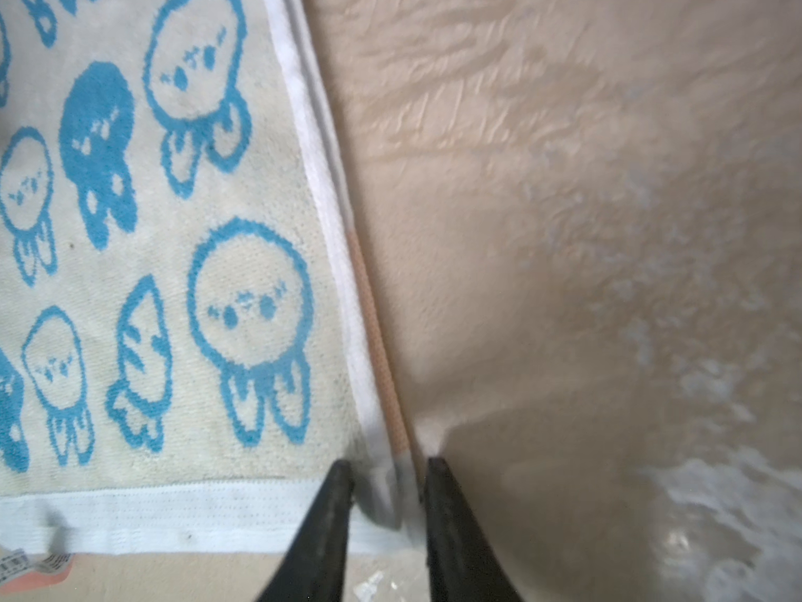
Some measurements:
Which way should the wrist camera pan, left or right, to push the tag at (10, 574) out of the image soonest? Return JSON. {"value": "right"}
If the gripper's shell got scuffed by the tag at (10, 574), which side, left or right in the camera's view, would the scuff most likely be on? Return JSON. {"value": "left"}
